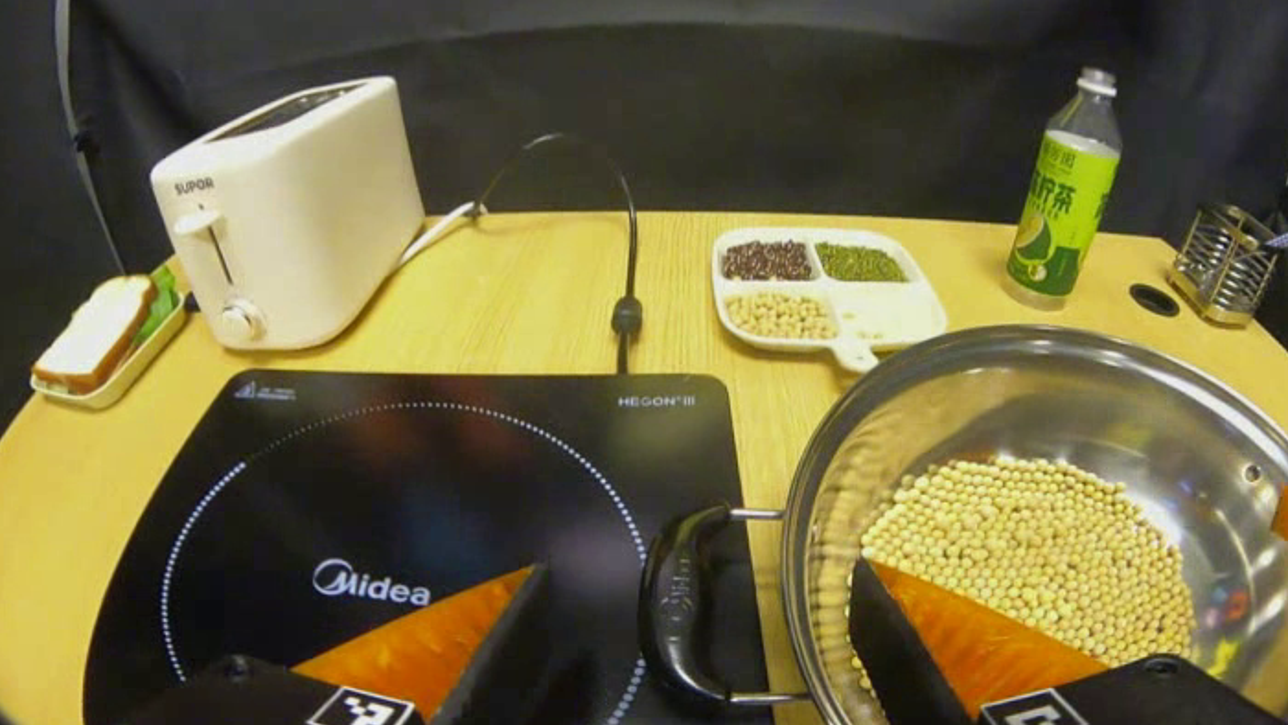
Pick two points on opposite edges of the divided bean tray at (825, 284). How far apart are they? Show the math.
Physical size: about 15.9 cm
Opposite edges: (713, 295), (942, 304)
Size in pixels = sqrt((942 - 713)^2 + (304 - 295)^2) = 229 px
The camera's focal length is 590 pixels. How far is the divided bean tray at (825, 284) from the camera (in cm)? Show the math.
Distance = focal length * physical size / size in pixels = 590 * 15.9 / 229 = 41.0 cm
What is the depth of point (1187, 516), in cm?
21.4
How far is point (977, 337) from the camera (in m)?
0.251
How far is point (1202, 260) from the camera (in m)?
0.408
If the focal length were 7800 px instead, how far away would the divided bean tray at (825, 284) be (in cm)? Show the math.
Distance = focal length * physical size / size in pixels = 7800 * 15.9 / 229 = 541.6 cm
